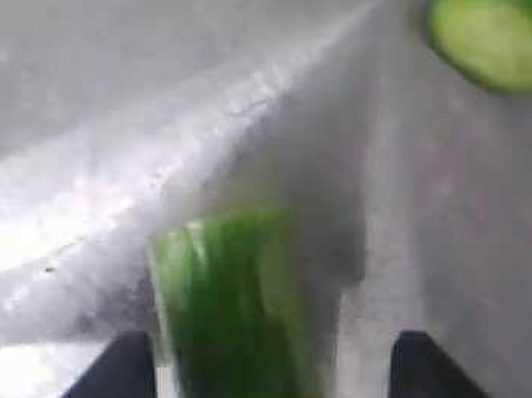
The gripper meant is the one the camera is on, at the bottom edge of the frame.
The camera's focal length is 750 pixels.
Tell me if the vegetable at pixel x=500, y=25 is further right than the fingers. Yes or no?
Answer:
Yes
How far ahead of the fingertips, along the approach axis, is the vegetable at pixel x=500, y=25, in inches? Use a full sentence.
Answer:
The approach-axis offset between the TCP and the vegetable at pixel x=500, y=25 is 1.0 in.
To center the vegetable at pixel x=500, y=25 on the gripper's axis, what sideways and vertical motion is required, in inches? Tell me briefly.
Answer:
It's 1.5 in right and 2.1 in up.
